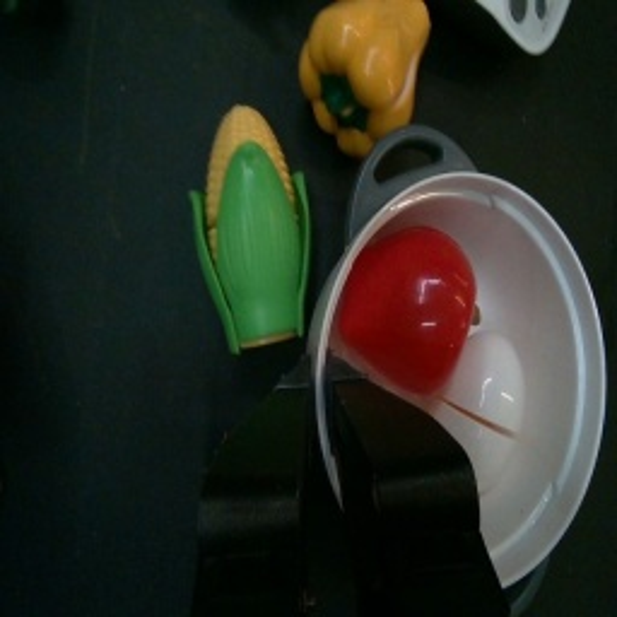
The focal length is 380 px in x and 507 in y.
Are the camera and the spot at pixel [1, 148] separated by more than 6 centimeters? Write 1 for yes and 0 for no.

1

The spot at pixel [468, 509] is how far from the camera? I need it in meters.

I'd say 0.071 meters.

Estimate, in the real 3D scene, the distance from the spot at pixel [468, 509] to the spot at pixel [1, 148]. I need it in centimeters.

Estimated: 18.4 centimeters.

